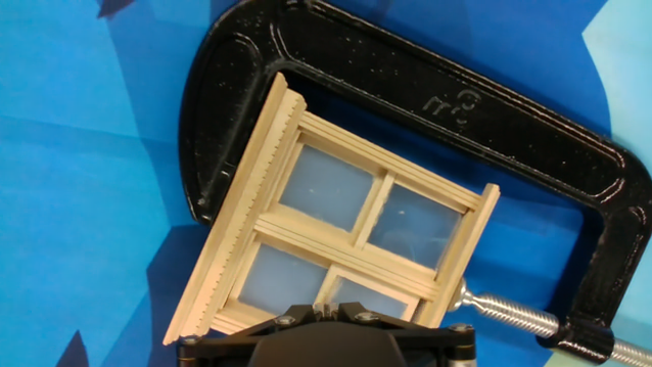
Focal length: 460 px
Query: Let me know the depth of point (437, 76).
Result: 0.269 metres
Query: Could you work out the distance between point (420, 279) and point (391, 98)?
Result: 0.111 metres
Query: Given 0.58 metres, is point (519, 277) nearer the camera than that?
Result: Yes
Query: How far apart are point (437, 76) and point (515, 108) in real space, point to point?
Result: 0.052 metres
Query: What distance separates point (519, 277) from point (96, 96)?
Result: 0.281 metres
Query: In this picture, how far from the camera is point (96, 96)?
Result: 0.260 metres
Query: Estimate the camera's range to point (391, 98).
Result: 0.267 metres
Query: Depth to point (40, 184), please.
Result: 0.263 metres
